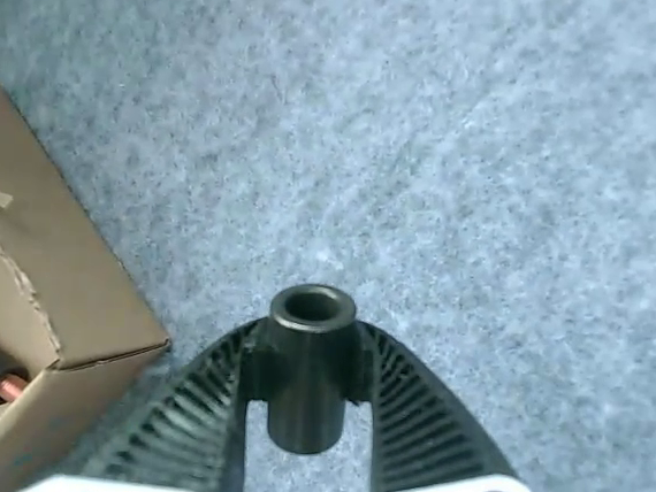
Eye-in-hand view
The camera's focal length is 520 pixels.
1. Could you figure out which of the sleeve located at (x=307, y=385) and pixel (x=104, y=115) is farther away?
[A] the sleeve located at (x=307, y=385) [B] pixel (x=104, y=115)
[B]
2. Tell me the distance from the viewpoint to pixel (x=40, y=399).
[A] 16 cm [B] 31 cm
[A]
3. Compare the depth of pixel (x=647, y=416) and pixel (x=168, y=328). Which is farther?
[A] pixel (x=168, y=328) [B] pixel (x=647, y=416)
[A]
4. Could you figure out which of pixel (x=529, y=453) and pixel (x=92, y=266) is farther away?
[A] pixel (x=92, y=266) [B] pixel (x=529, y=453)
[A]
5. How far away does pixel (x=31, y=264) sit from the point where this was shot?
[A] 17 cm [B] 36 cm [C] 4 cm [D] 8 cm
[A]
